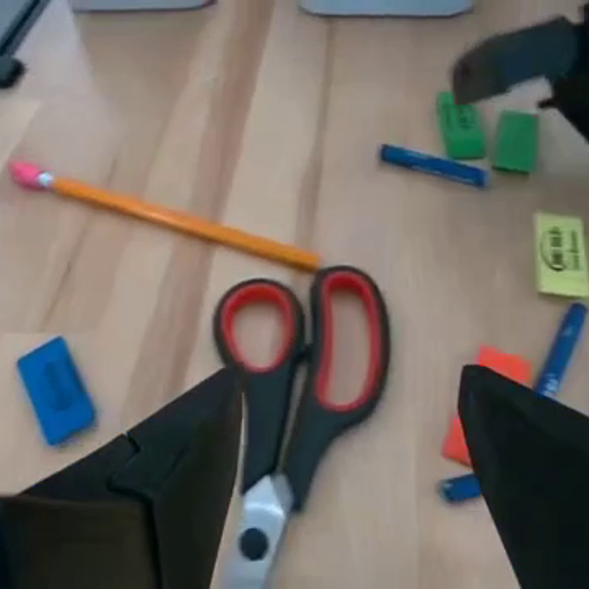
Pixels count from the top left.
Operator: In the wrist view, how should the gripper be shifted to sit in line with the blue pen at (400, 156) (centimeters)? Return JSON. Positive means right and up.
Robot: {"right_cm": 4.2, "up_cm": 2.8}
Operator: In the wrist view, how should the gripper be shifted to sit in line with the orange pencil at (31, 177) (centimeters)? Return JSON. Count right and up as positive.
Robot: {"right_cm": -15.8, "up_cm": 1.6}
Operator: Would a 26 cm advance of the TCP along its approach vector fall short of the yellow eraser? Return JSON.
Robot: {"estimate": false}
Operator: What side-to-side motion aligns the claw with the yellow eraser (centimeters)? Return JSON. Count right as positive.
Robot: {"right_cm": 10.3}
